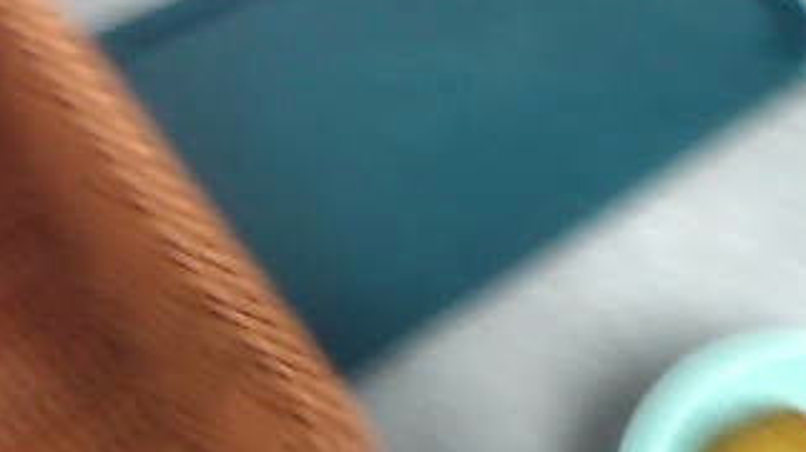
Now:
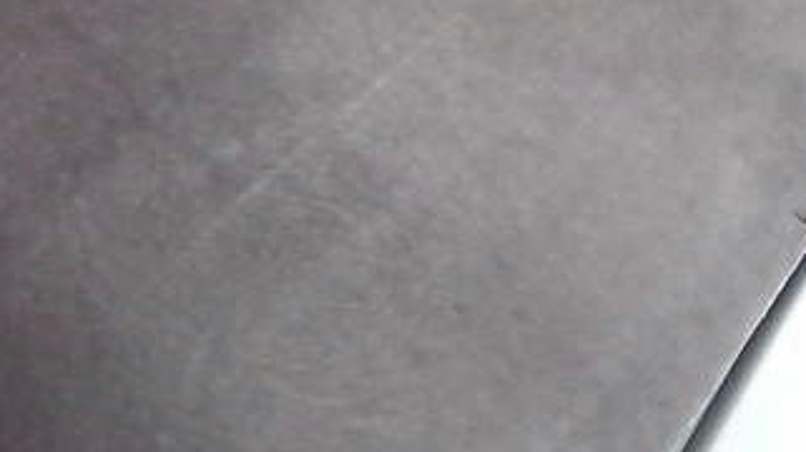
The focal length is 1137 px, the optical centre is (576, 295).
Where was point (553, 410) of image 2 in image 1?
out of view
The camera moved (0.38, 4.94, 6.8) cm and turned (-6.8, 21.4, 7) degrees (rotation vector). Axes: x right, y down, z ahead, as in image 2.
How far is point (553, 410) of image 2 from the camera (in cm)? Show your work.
Same point in image 1: out of view, so can't triangulate
Depth ≈ 33.8 cm
